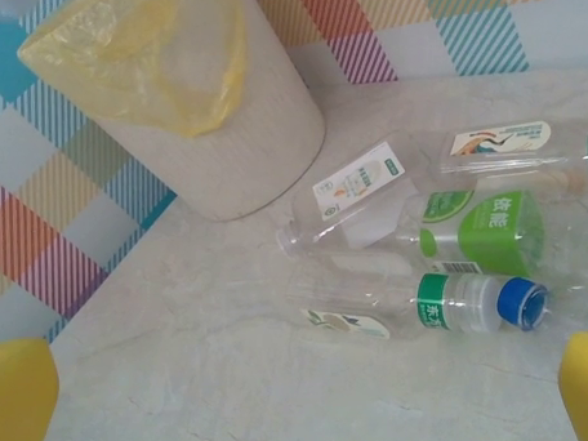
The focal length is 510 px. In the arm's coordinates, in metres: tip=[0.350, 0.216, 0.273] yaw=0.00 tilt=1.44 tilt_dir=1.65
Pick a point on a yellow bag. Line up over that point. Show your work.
Yellow bag: at (145, 47)
Going straight down, the gripper lands: below the image
Offset right in the image ≈ -0.175 m
Offset up in the image ≈ 0.403 m
Image right, in the arm's axes = (cos(yaw), sin(yaw)) = (cos(0.00), sin(0.00)) = (1.000, 0.000)
Image up, in the arm's axes = (-sin(yaw), cos(yaw)) = (0.000, 1.000)
Move = offset right · image right + offset up · image up = -0.175 · (1.000, 0.000) + 0.403 · (0.000, 1.000) = (-0.175, 0.403) m
New position = tip + move = (0.350, 0.216) + (-0.175, 0.403) = (0.175, 0.619) m
Length of the move = √((-0.175)² + 0.403²) = 0.439 m
Lined up before moving (within 0.02 m)? 0.439 ≥ 0.02, so no
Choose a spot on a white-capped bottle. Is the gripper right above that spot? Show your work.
White-capped bottle: at (362, 303)
Going straight down, the gripper lands: below the image
Offset right in the image ≈ -0.079 m
Offset up in the image ≈ 0.219 m
Image right, in the arm's axes = (cos(yaw), sin(yaw)) = (cos(0.00), sin(0.00)) = (1.000, 0.000)
Image up, in the arm's axes = (-sin(yaw), cos(yaw)) = (0.000, 1.000)
Move = offset right · image right + offset up · image up = -0.079 · (1.000, 0.000) + 0.219 · (0.000, 1.000) = (-0.079, 0.219) m
New position = tip + move = (0.350, 0.216) + (-0.079, 0.219) = (0.271, 0.435) m
Length of the move = √((-0.079)² + 0.219²) = 0.233 m
Lined up (within 0.02 m)? 0.233 ≥ 0.02, so no
